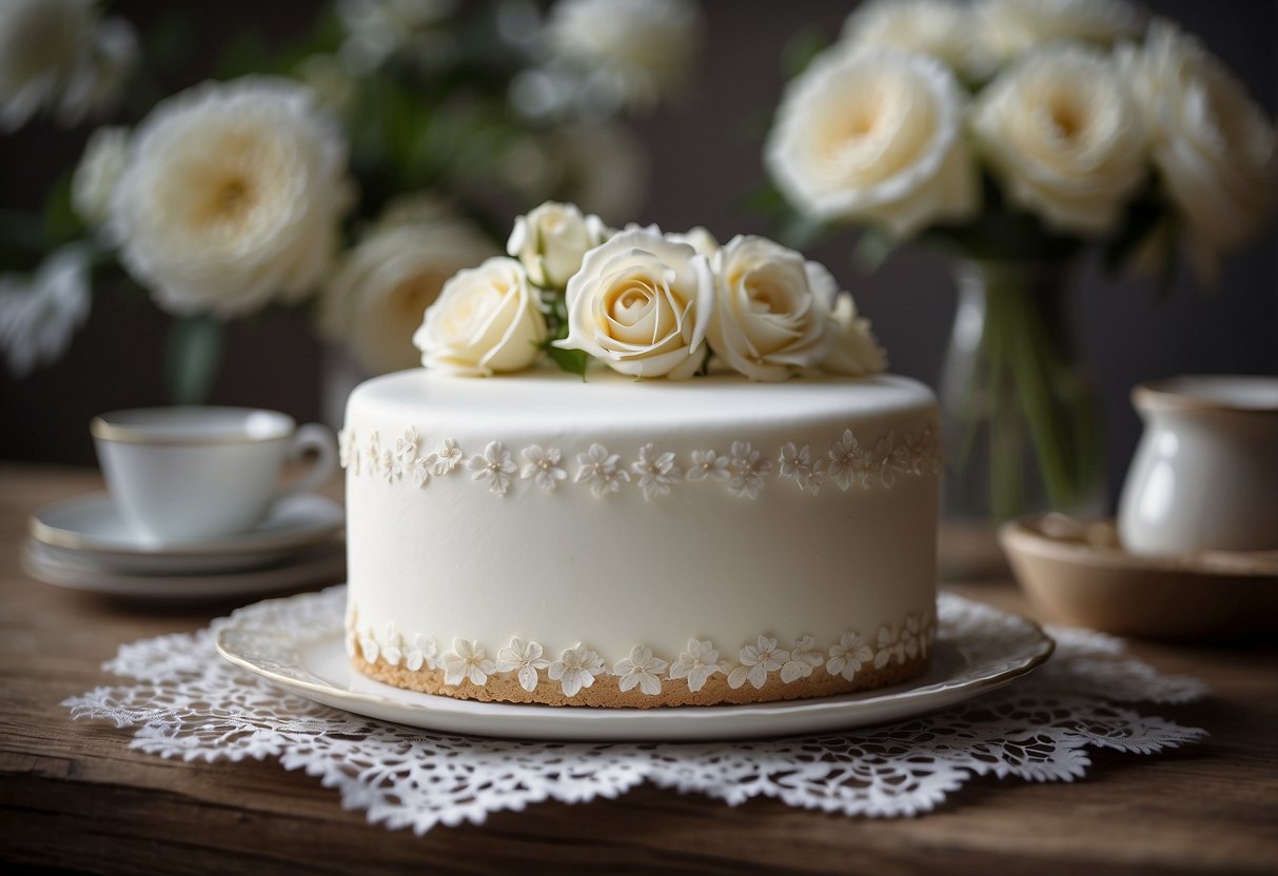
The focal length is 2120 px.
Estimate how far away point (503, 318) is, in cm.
79.1
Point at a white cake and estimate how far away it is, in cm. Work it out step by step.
Pixel: (637, 538)
Opposite edges: (352, 533), (935, 538)
Apparent size = sqrt((935 - 352)^2 + (538 - 533)^2) = 583 px
True size ≈ 20.3 cm
Depth = focal length * true size / apparent size = 2120 * 20.3 / 583 = 73.8 cm
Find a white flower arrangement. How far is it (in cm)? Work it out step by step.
Pixel: (644, 310)
Opposite edges: (437, 301), (867, 321)
Apparent size = sqrt((867 - 437)^2 + (321 - 301)^2) = 430 px
True size ≈ 15.9 cm
Depth = focal length * true size / apparent size = 2120 * 15.9 / 430 = 78.4 cm
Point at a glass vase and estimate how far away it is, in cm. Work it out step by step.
Pixel: (1016, 399)
Opposite edges: (1006, 261), (1026, 511)
Apparent size = sqrt((1026 - 1006)^2 + (511 - 261)^2) = 251 px
True size ≈ 12.6 cm
Depth = focal length * true size / apparent size = 2120 * 12.6 / 251 = 106.4 cm
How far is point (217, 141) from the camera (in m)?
1.031
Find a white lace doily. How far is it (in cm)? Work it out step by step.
Pixel: (586, 773)
Opposite edges: (64, 703), (1199, 734)
Apparent size = sqrt((1199 - 64)^2 + (734 - 703)^2) = 1135 px
True size ≈ 38.7 cm
Depth = focal length * true size / apparent size = 2120 * 38.7 / 1135 = 72.3 cm
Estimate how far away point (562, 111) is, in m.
1.276
